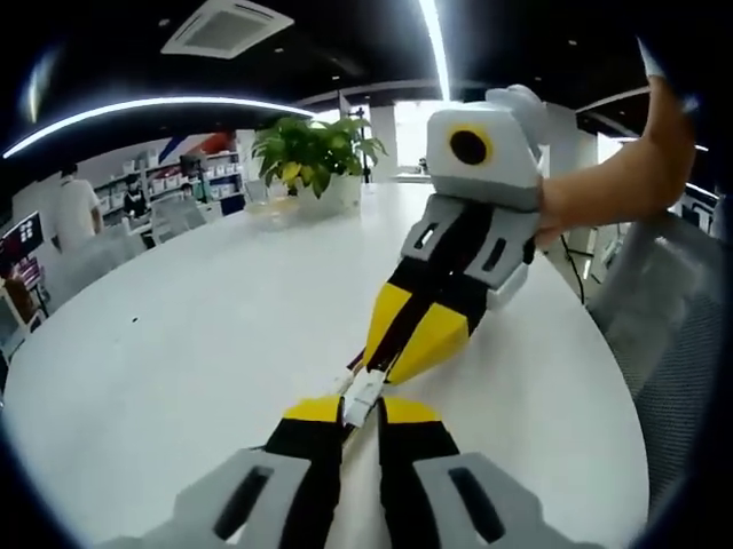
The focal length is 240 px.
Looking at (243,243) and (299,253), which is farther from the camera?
(243,243)

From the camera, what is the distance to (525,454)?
0.095 metres

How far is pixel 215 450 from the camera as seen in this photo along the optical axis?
0.357 ft

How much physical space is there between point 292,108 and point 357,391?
6.499 metres

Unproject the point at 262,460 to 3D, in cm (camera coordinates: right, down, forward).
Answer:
(-2.8, 4.9, 5.0)

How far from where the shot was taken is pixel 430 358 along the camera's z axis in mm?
115

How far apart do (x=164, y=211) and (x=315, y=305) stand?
255.9cm

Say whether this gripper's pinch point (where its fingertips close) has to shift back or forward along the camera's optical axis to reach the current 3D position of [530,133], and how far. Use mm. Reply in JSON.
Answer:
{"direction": "back", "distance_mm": 23}

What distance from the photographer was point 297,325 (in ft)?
0.768

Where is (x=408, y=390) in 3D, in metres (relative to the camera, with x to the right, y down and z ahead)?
(0.032, 0.075, 0.157)

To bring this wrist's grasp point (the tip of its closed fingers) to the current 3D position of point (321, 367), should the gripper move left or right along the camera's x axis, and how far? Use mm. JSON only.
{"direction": "left", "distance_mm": 31}

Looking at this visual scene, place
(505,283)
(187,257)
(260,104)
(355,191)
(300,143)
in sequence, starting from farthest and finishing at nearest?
(260,104)
(355,191)
(300,143)
(187,257)
(505,283)

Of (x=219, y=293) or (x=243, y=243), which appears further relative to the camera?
(x=243, y=243)

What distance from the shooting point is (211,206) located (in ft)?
8.520

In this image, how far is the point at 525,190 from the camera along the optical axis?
0.371 feet

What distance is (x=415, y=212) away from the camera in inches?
27.14

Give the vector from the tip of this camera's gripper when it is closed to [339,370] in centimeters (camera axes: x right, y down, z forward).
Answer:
(-1.6, 1.7, 5.6)

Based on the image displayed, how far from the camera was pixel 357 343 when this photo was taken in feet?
0.676

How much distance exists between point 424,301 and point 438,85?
577.6 cm

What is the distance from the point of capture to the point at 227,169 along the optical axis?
483.0 centimetres

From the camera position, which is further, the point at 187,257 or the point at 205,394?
the point at 187,257

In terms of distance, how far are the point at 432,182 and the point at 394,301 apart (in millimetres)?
94

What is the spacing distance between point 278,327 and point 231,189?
6.251 m

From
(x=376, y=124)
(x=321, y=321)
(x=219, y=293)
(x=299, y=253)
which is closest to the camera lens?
(x=321, y=321)

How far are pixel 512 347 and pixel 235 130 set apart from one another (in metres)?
6.927

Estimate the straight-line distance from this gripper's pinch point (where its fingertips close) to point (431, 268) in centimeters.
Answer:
7.7

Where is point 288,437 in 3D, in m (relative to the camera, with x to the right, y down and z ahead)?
(-0.025, 0.051, 0.066)
